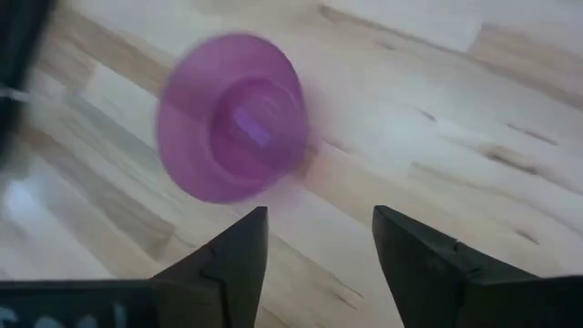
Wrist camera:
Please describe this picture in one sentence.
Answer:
A gripper's two dark fingers reach over a light wooden surface, where a round purple container with a small purple object inside it sits, slightly blurred.
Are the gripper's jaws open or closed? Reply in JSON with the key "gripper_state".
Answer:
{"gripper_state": "open"}
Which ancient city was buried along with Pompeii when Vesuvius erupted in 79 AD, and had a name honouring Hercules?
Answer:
Herculaneum
Relative to my fingertips, how far to the side is the purple bowl @ (x=231, y=115) in millimetres? Digits only. Count right as positive.
Answer:
-63
